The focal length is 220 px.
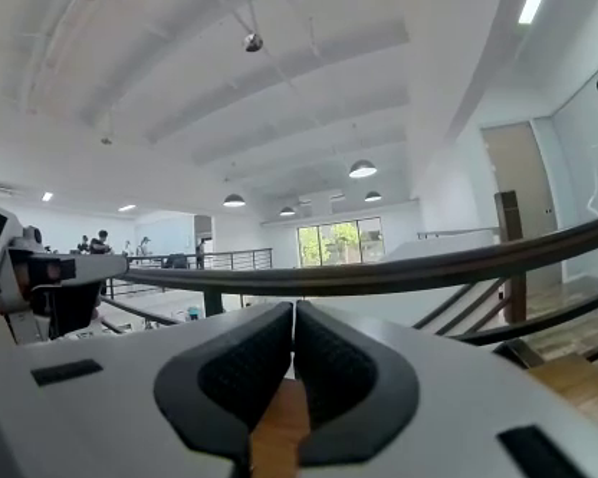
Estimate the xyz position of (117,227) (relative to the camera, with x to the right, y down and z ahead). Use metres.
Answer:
(-4.562, -0.114, 4.541)

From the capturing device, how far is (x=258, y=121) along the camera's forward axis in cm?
403.6

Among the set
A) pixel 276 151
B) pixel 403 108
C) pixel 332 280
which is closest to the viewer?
pixel 332 280

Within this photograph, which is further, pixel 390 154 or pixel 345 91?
pixel 390 154

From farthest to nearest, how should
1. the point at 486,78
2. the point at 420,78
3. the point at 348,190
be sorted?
1. the point at 348,190
2. the point at 420,78
3. the point at 486,78

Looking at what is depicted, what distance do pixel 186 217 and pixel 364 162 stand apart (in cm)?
471.7

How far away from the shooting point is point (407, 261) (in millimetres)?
516

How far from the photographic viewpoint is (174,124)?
3708 mm

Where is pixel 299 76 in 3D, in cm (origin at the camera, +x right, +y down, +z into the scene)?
(1.2, -257.6, 285.4)

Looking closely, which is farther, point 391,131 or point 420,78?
point 391,131

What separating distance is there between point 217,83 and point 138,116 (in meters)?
1.92

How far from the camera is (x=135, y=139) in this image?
3.85 metres

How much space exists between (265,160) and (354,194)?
276.7cm

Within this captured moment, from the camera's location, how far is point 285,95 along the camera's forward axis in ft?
10.82

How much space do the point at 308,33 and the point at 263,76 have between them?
1.04 meters

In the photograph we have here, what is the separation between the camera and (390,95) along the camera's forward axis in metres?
3.39

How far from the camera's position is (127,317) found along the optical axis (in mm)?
4118

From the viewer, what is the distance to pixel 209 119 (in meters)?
3.77

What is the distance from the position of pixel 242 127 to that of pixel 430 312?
458.8cm

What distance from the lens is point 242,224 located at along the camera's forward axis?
623.8cm

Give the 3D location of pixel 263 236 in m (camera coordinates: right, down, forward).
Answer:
(-1.076, -0.074, 6.611)

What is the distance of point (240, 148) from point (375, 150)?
135.13 inches

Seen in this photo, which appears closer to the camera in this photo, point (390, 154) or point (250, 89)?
point (250, 89)
